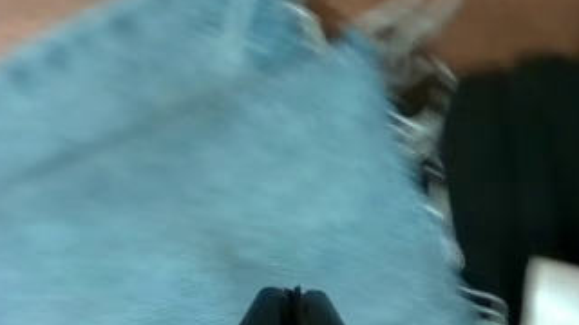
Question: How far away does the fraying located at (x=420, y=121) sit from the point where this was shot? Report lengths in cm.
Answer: 15

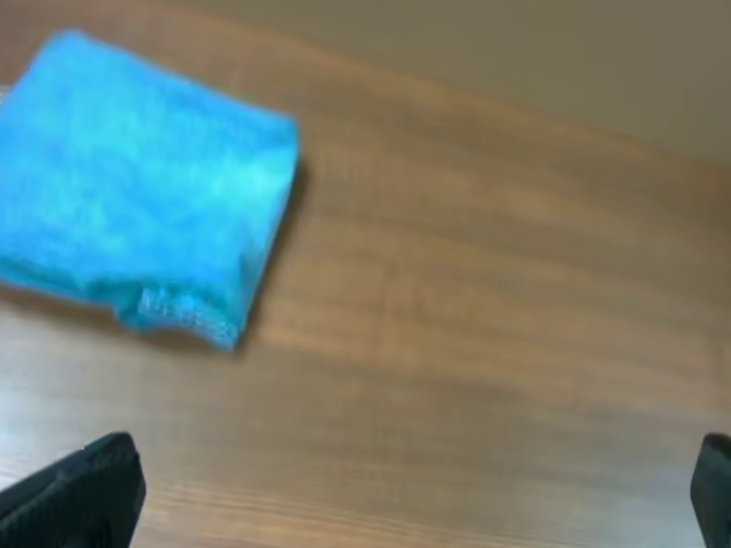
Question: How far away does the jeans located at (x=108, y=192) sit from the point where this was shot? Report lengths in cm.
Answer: 46

